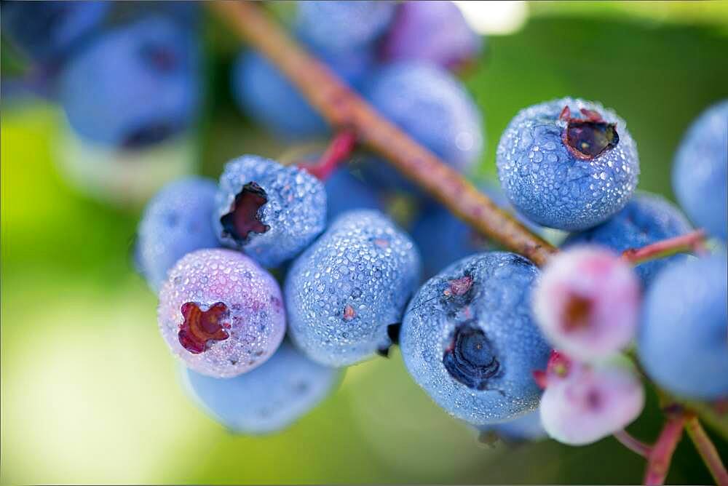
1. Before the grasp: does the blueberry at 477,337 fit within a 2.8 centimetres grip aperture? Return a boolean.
True
